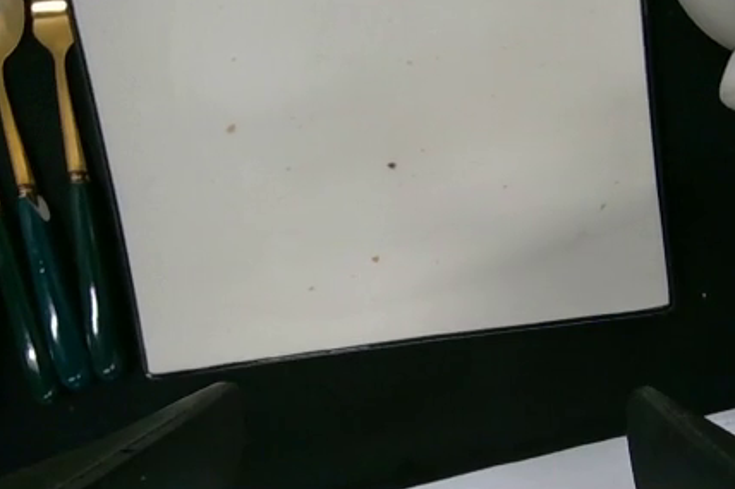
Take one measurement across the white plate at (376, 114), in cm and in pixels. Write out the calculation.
Actual size ≈ 20.7 cm
Edge pixels: (107, 141), (644, 71)
Size in the image = √((644 − 107)² + (141 − 71)²) = 542 px
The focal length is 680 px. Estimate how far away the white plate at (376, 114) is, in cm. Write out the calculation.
Distance = focal length × actual size ÷ size in the image = 680 × 20.7 ÷ 542 = 26.0 cm
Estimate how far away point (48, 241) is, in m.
0.276
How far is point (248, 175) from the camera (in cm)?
26.6
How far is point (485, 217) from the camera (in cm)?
26.5
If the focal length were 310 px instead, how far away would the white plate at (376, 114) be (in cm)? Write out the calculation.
Distance = focal length × actual size ÷ size in the image = 310 × 20.7 ÷ 542 = 11.8 cm
